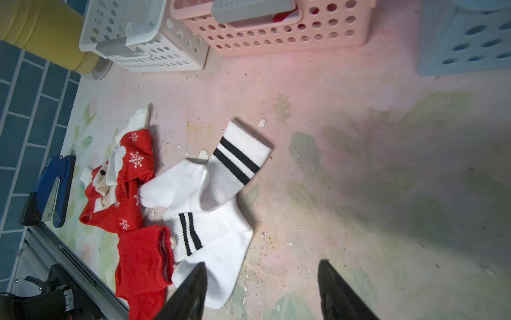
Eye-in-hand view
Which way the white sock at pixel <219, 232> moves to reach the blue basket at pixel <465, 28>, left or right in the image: right.
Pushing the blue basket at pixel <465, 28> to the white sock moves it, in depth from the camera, farther
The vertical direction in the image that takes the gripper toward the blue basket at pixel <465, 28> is up.
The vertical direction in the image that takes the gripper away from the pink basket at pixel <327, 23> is down.
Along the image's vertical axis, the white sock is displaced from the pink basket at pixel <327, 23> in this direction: down.
